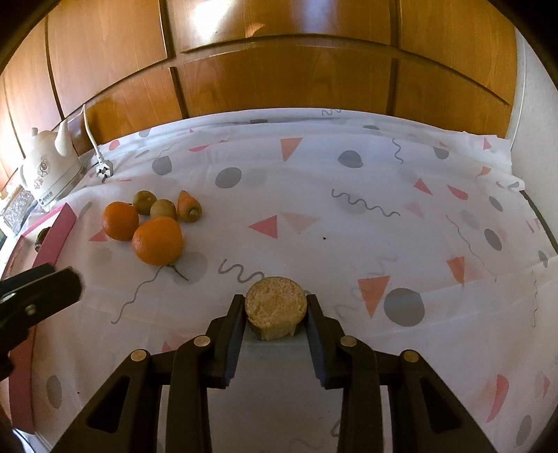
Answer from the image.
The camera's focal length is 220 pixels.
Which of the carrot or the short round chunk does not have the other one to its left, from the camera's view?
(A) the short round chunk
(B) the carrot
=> B
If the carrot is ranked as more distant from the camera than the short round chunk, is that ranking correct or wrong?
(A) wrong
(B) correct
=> B
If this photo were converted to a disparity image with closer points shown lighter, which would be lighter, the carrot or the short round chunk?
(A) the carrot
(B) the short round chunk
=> B
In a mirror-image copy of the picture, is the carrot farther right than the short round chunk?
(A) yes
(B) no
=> A
